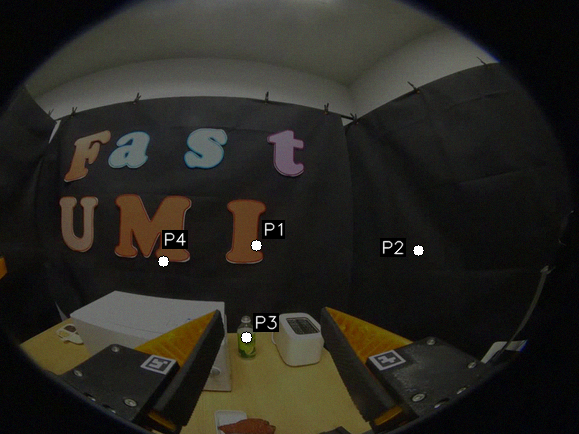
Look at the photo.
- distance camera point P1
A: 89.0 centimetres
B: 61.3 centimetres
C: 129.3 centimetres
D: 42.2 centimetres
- A: 89.0 centimetres
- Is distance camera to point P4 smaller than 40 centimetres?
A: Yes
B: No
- B: No
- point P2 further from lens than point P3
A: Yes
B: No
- A: Yes
